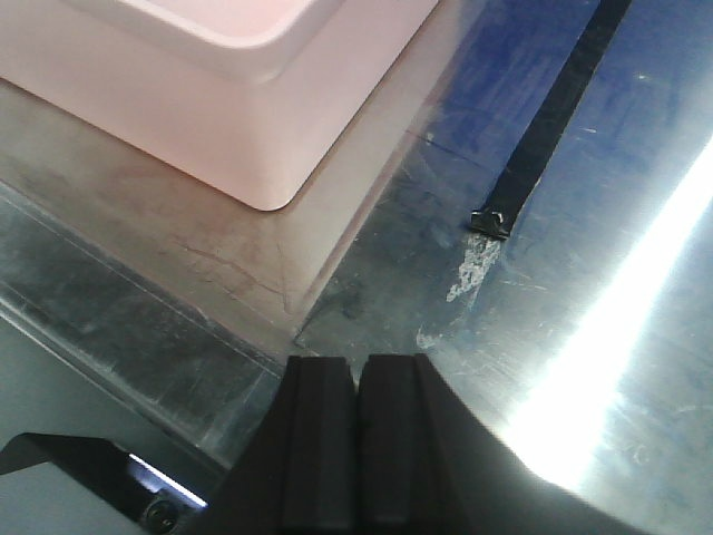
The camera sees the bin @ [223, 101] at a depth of 7.4 in.
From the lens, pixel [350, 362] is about 8.2 in away.
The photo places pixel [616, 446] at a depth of 7.8 in.
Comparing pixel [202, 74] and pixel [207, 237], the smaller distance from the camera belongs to pixel [202, 74].
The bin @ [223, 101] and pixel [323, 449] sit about 5.5 in from each other.
